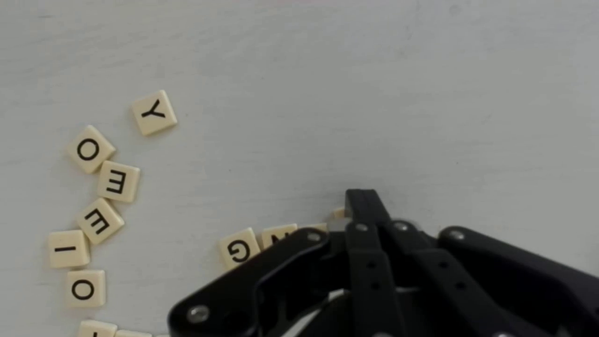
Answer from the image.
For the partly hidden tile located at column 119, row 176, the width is 0.020 m.
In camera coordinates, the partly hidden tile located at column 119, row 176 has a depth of 0.176 m.
